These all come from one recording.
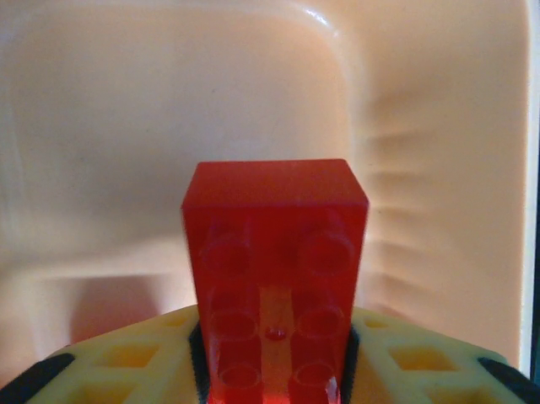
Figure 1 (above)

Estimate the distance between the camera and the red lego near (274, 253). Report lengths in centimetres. 6.0
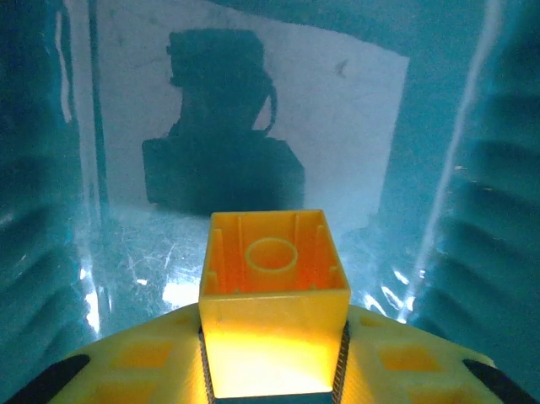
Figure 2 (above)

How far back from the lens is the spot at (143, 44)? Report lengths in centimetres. 9.3
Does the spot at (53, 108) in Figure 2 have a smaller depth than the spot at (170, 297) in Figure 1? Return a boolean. true
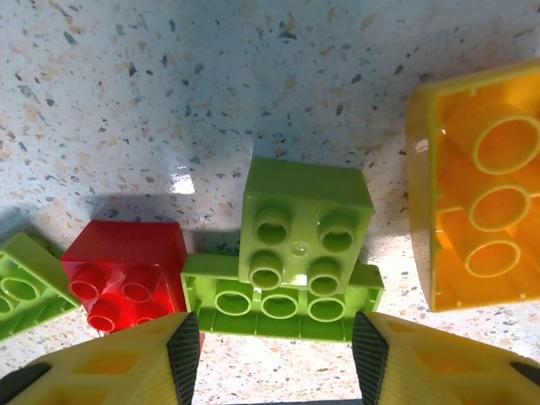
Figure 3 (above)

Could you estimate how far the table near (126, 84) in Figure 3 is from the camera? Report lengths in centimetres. 8.4
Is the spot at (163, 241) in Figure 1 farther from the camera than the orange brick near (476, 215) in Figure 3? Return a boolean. true
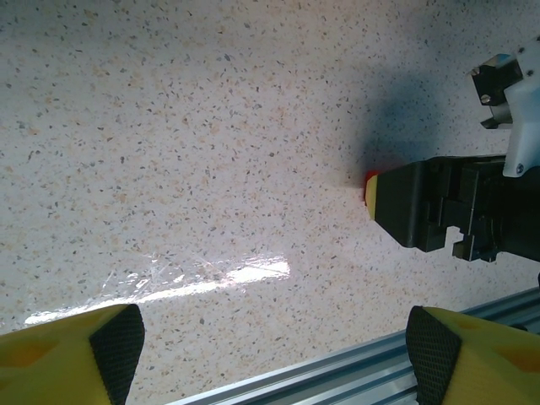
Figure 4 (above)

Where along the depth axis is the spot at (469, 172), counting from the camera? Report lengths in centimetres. 18.6
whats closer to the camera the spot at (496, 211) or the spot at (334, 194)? spot at (496, 211)
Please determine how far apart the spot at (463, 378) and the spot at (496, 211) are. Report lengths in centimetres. 15.6
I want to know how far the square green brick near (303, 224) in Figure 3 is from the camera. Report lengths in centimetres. 8.2
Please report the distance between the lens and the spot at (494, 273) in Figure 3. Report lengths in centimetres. 8.5
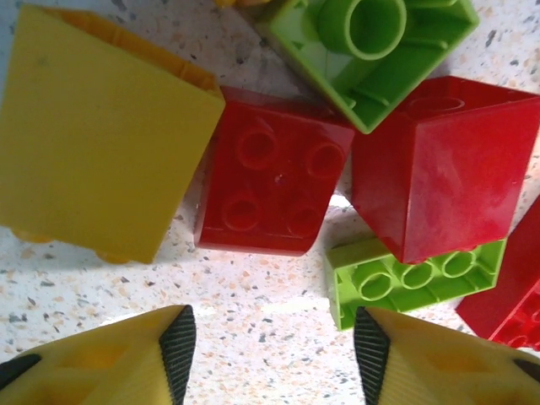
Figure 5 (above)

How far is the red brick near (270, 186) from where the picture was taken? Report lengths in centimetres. 8.0
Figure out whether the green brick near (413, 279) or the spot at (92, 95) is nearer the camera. spot at (92, 95)
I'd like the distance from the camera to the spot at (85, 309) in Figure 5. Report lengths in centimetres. 11.1
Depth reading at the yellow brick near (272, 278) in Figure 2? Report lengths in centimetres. 8.6
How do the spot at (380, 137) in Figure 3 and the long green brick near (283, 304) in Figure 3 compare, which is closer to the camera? spot at (380, 137) in Figure 3
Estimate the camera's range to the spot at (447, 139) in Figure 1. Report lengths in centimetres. 11.3
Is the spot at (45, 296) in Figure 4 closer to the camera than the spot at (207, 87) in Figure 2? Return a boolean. false
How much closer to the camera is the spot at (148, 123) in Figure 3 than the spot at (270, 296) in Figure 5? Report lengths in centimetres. 3.4
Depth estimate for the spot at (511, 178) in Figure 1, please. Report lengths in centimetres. 9.7
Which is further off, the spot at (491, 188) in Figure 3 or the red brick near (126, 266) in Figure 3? red brick near (126, 266) in Figure 3
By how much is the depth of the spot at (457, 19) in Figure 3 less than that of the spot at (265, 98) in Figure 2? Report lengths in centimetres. 3.2
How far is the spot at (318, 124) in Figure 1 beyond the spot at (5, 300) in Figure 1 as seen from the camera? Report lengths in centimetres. 3.8
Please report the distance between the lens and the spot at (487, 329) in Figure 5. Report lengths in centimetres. 13.5
